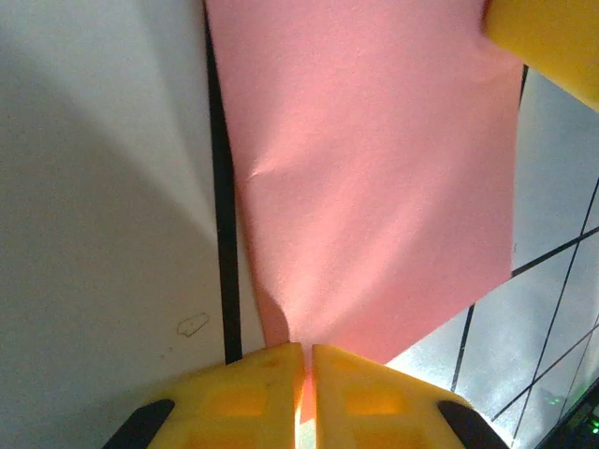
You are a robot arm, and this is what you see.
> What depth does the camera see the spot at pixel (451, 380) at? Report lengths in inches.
I'd estimate 6.1 in.
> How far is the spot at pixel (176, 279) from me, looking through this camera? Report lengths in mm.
Roughly 67 mm from the viewpoint.
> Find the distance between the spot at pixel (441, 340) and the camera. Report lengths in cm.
13.7 cm, roughly.
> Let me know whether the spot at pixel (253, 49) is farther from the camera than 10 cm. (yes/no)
No
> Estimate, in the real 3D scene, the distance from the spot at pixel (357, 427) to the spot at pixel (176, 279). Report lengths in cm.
Close to 3.9 cm.
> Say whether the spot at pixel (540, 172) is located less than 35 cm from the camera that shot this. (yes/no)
Yes
